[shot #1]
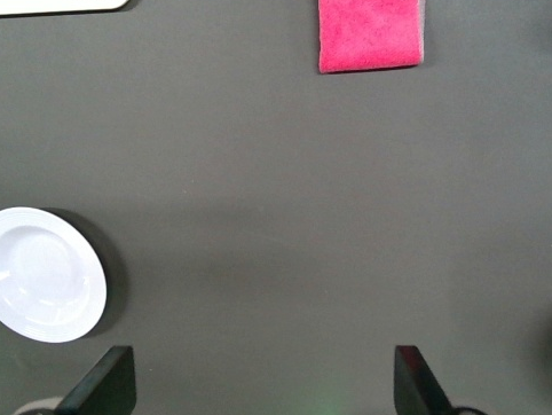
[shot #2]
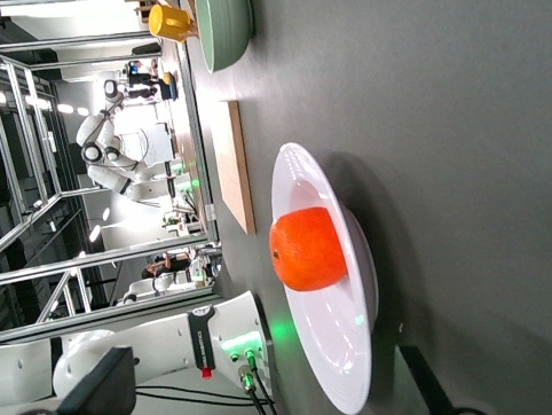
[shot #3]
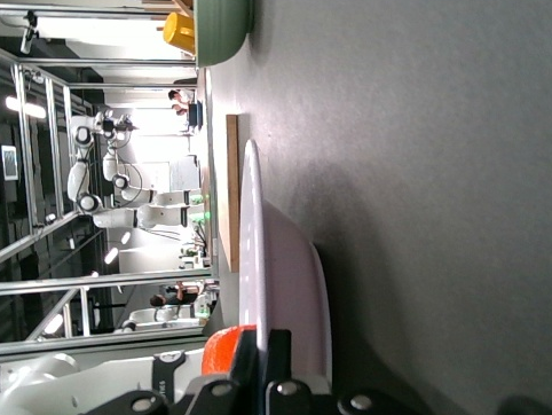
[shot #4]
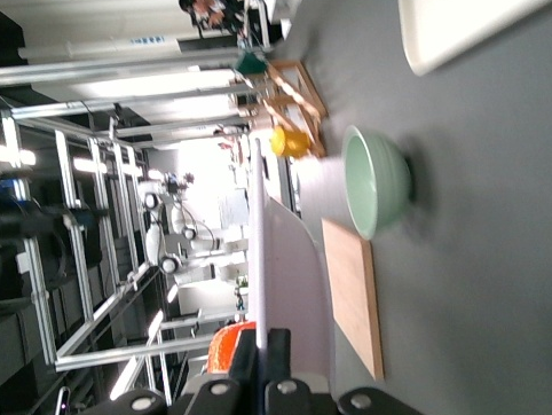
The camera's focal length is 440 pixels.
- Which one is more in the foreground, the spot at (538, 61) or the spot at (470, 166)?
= spot at (538, 61)
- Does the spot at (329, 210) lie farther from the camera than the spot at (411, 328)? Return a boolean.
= true
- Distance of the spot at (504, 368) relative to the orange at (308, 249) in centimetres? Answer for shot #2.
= 15.7
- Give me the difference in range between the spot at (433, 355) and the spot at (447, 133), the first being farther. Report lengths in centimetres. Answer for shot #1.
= 8.8
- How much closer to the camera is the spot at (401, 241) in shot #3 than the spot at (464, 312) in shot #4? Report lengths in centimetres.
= 28.8
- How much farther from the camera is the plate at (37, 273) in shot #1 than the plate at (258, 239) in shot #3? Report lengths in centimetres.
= 51.6
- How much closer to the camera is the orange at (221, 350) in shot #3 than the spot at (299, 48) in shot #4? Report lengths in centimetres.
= 91.5
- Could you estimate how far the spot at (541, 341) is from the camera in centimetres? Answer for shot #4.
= 31.6
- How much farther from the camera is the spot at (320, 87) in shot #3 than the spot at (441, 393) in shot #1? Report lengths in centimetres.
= 10.6
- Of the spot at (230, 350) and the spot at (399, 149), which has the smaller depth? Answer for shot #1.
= spot at (399, 149)
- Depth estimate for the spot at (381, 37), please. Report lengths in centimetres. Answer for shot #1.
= 50.1
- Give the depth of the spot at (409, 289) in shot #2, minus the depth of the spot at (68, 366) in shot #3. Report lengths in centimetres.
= -51.0
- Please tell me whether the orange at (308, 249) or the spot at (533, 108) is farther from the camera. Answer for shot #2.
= orange at (308, 249)
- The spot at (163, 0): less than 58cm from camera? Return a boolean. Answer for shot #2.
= false
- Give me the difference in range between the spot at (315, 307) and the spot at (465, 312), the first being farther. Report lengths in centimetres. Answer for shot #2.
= 20.0
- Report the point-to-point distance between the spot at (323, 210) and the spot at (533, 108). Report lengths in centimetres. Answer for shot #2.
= 20.6
